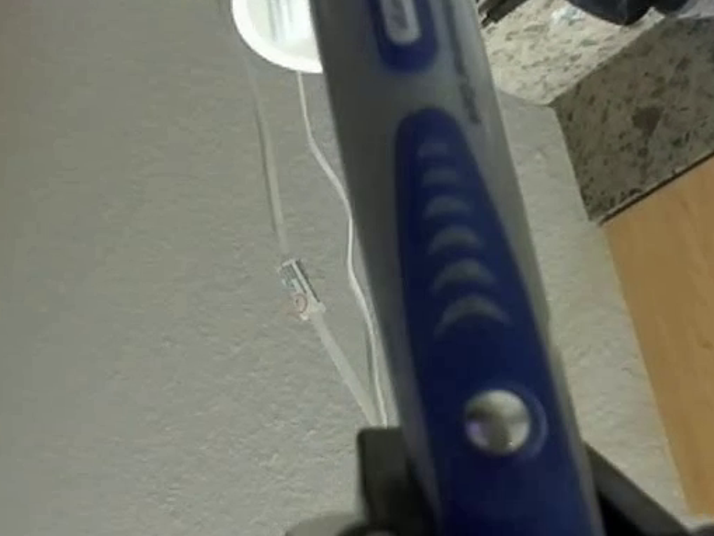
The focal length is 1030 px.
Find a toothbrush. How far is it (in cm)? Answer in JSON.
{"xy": [450, 225], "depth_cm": 14.6}
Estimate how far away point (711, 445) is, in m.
0.454
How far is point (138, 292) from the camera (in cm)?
98.0
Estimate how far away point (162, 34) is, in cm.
99.5
